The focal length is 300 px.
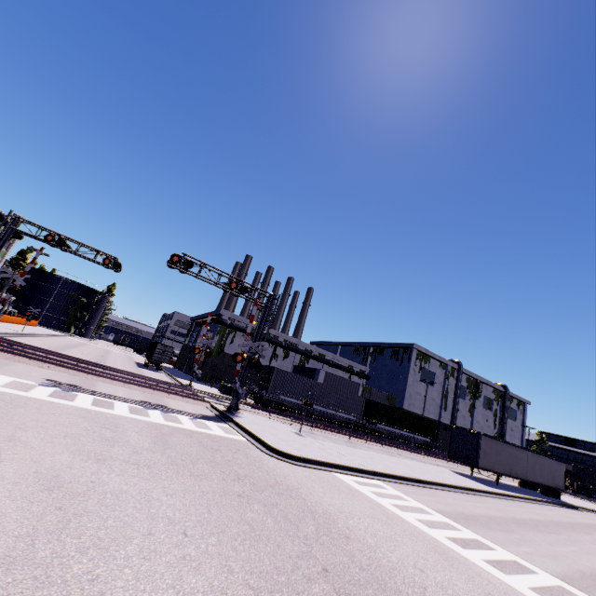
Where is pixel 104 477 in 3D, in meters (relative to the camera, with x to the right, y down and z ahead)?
(-3.92, 3.64, 6.04)

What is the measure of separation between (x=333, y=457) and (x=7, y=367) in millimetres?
15756

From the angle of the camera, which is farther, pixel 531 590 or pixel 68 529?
pixel 531 590

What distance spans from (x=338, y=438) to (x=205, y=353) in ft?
49.9

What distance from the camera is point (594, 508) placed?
31.4 metres

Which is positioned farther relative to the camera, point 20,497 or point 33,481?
point 33,481

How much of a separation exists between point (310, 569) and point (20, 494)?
482 cm

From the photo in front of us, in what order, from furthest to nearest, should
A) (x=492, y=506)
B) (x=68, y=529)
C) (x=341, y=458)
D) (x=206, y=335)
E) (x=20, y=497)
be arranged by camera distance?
(x=206, y=335) > (x=492, y=506) > (x=341, y=458) > (x=20, y=497) > (x=68, y=529)

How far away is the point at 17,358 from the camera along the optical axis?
1598 centimetres

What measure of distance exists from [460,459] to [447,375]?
31888 mm

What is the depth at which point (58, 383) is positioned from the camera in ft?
44.5

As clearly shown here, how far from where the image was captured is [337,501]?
9023mm

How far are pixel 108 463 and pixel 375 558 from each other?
242 inches

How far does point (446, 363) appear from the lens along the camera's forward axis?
54.3m

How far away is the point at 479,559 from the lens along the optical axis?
25.8ft

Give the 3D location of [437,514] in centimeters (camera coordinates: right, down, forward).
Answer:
(516, 803, 1105)

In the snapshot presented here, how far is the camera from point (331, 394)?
32125 millimetres

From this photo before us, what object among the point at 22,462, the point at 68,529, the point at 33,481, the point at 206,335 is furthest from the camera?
the point at 206,335

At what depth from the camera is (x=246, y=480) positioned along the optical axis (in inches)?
329

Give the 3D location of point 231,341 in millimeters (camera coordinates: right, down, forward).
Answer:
(-10125, 6584, 45312)

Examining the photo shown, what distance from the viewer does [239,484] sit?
793 cm

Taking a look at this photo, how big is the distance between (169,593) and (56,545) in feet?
5.29
